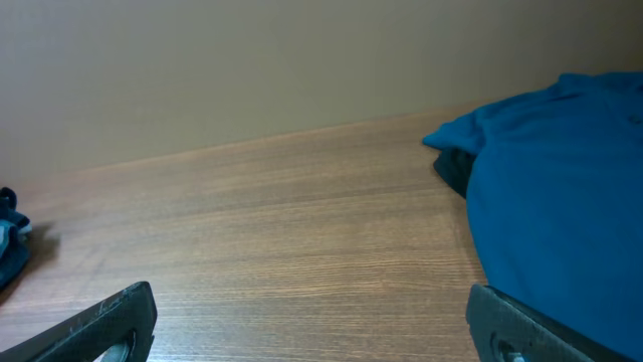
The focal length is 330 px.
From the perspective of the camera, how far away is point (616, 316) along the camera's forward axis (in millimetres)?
217

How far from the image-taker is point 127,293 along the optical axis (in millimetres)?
82

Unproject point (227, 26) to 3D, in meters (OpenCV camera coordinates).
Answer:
(-0.150, -0.253, 0.536)

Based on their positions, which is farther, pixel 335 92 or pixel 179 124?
pixel 179 124

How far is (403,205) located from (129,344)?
13.50 inches

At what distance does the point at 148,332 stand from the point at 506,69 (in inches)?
24.24

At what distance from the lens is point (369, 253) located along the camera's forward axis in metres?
0.338

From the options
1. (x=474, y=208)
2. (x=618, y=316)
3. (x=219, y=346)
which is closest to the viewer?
(x=618, y=316)

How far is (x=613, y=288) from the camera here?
229mm

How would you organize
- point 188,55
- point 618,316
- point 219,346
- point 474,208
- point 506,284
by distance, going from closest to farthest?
point 618,316 < point 506,284 < point 219,346 < point 474,208 < point 188,55

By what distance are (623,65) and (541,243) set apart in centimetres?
45.7

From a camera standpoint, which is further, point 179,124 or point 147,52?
point 179,124

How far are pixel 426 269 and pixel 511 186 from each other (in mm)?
116

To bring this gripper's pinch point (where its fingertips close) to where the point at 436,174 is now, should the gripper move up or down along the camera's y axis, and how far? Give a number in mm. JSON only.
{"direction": "up", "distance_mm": 42}

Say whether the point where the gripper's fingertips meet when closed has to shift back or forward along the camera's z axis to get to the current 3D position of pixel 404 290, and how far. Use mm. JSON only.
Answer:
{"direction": "forward", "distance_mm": 199}

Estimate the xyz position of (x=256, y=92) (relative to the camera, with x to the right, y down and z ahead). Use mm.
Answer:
(-113, -161, 598)

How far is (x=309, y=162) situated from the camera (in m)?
0.529

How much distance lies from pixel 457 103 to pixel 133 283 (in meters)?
0.568

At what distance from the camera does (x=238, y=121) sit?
2.083ft

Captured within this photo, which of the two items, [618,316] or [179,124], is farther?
[179,124]

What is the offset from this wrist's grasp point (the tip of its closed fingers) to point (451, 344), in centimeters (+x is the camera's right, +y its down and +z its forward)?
(10.1, 9.0, 15.0)

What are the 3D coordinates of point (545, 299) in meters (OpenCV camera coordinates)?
(0.167, 0.087, 0.237)

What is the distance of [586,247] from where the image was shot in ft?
0.839

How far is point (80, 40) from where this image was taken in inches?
22.46

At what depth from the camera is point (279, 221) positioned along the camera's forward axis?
0.417 m

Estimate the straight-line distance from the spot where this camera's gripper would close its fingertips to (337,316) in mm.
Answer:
211

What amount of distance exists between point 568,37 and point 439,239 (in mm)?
420
